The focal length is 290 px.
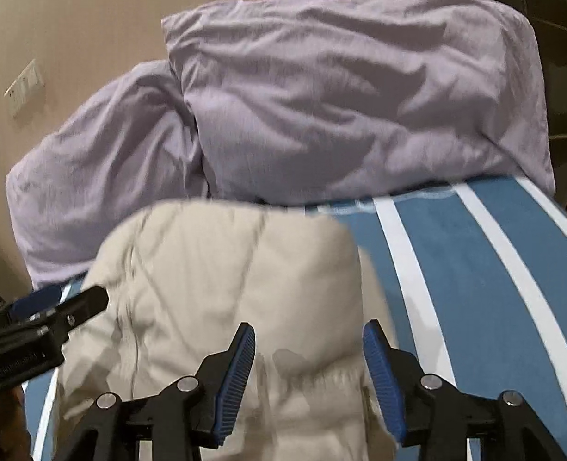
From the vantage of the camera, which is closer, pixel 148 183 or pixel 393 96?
pixel 393 96

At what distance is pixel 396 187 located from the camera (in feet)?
1.314

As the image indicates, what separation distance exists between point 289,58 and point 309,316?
1.097ft

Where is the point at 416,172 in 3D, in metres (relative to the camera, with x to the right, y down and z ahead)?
(0.193, -0.088, 0.380)

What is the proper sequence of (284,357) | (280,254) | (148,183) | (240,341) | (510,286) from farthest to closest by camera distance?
(148,183) > (510,286) > (280,254) > (284,357) > (240,341)

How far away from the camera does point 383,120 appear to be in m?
0.370

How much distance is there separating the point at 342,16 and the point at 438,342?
43.0 cm

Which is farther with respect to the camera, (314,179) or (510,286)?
(314,179)

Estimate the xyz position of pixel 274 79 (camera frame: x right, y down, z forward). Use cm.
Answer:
(-1.7, -20.8, 35.3)

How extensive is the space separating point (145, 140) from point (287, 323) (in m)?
0.449

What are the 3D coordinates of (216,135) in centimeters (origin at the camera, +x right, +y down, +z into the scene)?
(-10.1, -14.1, 40.2)

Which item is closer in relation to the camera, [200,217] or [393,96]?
[200,217]

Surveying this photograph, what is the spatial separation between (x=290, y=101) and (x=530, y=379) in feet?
1.369

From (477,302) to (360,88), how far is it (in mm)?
303

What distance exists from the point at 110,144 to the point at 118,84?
0.115 meters

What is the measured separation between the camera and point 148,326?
0.164 metres

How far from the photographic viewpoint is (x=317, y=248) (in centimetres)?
15.2

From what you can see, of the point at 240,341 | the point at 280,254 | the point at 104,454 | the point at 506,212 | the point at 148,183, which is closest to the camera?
the point at 104,454

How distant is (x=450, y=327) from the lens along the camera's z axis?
22.6 cm

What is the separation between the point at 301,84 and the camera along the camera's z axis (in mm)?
342

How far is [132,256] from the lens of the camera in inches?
8.06

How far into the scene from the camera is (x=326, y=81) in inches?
13.20

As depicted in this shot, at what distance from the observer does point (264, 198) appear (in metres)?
0.462
